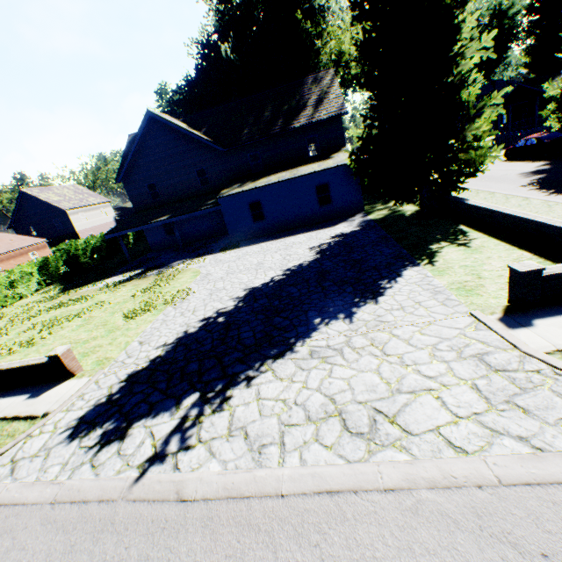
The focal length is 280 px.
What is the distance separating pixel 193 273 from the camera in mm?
16078

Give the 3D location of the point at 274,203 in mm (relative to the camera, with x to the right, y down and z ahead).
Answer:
(-480, -5670, 20500)

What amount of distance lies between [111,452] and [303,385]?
12.5 feet

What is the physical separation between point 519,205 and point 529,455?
503 inches

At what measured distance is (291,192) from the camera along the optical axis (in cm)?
2011

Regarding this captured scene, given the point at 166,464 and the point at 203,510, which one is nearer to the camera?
the point at 203,510

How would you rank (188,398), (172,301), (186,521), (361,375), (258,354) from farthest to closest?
(172,301) → (258,354) → (188,398) → (361,375) → (186,521)

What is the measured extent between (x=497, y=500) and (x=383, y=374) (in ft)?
7.61

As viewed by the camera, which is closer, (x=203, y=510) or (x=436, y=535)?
(x=436, y=535)

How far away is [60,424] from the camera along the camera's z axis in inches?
253

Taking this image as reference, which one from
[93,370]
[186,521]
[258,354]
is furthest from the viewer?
[93,370]

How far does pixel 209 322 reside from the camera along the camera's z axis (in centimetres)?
954

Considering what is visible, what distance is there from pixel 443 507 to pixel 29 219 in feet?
198

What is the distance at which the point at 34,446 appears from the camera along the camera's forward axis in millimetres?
5988

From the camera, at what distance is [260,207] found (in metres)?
21.0

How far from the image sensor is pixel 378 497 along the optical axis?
3529 millimetres

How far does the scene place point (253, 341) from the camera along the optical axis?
775cm

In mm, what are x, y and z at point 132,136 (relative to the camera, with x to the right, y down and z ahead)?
(-15295, -14844, 28875)

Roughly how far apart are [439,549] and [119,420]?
5984 mm

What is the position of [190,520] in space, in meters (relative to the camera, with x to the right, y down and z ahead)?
(-1.23, 3.28, 3.85)

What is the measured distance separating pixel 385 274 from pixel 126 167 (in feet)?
83.0

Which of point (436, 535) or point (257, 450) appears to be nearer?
point (436, 535)

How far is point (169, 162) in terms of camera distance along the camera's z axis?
25.0 meters
